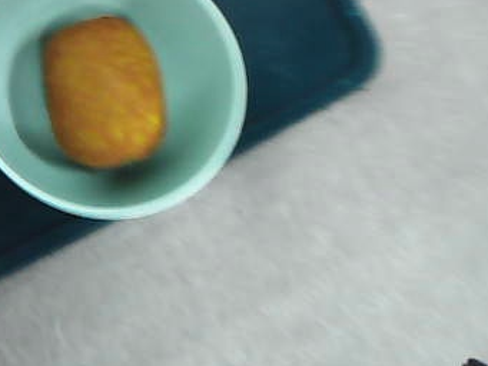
gripper aperture needed for the orange-brown fruit @ (105, 92)? Give it in cm.

5

what is distance of the plate @ (312, 10) to the camera
Give it in cm.

37

What's the depth to the teal-green bowl @ (216, 75)? Give it in cm.

31

